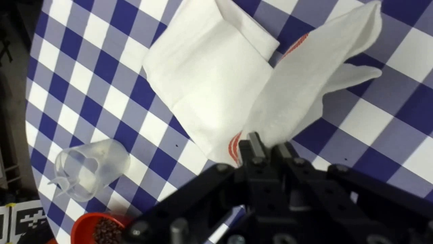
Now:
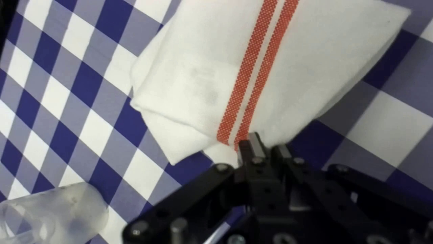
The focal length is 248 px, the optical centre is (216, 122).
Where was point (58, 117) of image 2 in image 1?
[85, 92]
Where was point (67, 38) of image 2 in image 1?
[87, 32]
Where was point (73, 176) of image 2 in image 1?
[101, 135]
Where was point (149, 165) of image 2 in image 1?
[157, 122]
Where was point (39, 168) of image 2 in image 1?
[72, 132]
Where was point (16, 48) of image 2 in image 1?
[44, 40]
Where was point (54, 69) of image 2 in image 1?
[79, 56]
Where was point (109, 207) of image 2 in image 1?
[130, 154]
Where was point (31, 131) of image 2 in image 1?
[63, 105]
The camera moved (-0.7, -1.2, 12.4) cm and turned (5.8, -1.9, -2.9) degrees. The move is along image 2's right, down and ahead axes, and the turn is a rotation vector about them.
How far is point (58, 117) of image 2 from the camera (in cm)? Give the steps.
Same point in image 1: (85, 92)
Lens distortion: small
With the camera's turn undone = (85, 92) rotated by (-5.8, 1.9, 2.9) degrees = (97, 111)
Parallax in x = 97 - 58 = 39 px
Pixels from centre = 97 - 216 = -119 px
Depth = (focal length * move right - pixels from centre * move ahead) / parallax = (248 * (-0.7) - (-119) * 12.4) / 39 = (-173.6 - (-1475.6)) / 39 = 1302 / 39 = 33.4 cm
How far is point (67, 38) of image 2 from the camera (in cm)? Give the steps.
Same point in image 1: (87, 32)
Lens distortion: small
With the camera's turn undone = (87, 32) rotated by (-5.8, 1.9, 2.9) degrees = (105, 55)
Parallax in x = 105 - 67 = 38 px
Pixels from centre = 105 - 216 = -111 px
Depth = (focal length * move right - pixels from centre * move ahead) / parallax = (248 * (-0.7) - (-111) * 12.4) / 38 = (-173.6 - (-1376.4)) / 38 = 1202.8 / 38 = 31.7 cm
